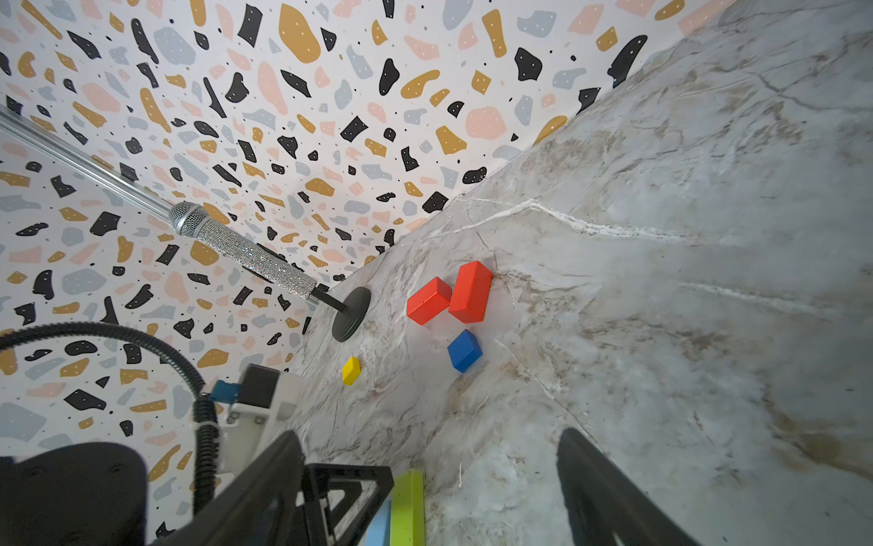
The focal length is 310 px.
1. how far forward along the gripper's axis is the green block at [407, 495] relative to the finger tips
10.0 cm
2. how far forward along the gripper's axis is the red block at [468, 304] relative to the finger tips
21.8 cm
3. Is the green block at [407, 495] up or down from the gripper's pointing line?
down
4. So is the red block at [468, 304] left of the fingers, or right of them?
right
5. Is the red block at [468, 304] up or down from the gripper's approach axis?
down
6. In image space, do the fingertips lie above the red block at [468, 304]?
no
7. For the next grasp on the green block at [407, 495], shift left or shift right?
left
